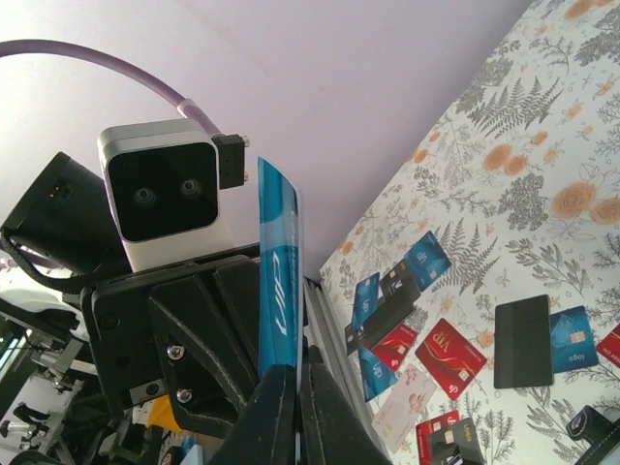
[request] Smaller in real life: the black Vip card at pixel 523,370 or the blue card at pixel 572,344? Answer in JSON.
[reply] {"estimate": "blue card"}
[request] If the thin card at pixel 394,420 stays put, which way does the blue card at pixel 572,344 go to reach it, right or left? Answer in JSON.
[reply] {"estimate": "left"}
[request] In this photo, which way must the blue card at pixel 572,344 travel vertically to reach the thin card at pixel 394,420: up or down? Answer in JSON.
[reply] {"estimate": "down"}
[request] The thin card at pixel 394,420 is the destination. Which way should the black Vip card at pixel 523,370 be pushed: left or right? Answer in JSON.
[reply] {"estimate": "left"}
